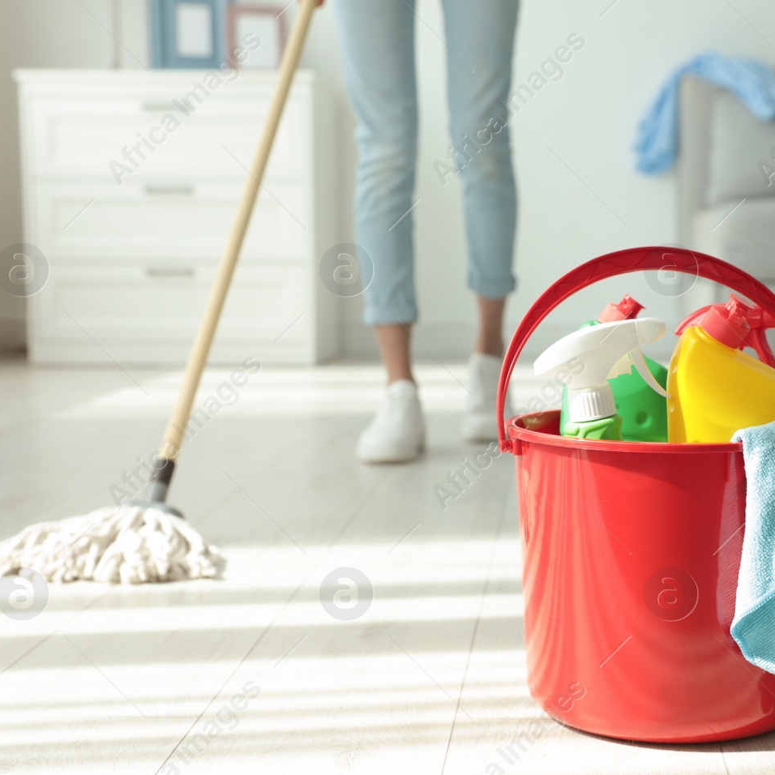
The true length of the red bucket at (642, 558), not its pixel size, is 1.2 feet.
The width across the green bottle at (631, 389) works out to 0.3 feet.
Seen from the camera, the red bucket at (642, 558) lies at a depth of 4.3 feet.
